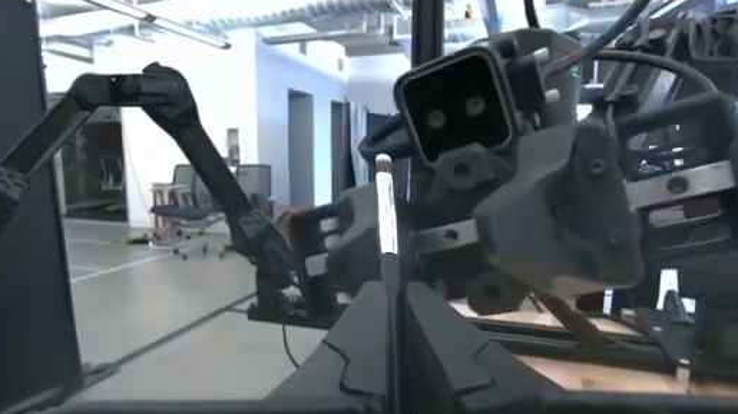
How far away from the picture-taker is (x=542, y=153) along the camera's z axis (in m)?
0.170

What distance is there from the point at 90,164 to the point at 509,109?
582.4 cm

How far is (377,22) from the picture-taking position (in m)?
5.413

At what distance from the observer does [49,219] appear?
6.322 feet

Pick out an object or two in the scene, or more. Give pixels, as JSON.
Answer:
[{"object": "thin dark brush", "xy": [386, 274]}]

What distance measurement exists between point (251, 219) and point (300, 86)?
199.32 inches

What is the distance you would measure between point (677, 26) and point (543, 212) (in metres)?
0.309

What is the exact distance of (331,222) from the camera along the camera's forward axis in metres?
0.229

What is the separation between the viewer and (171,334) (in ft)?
8.874

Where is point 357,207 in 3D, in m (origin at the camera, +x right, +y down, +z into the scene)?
(-0.005, 0.000, 0.192)

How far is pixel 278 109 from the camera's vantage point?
5.491m

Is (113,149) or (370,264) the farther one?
(113,149)

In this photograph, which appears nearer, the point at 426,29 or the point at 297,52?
the point at 426,29

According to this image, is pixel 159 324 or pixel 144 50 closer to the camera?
pixel 159 324

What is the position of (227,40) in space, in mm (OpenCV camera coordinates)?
(-1592, -1855, 5195)

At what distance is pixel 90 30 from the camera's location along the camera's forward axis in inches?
187.83

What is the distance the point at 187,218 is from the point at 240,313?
2111mm

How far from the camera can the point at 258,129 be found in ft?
17.716
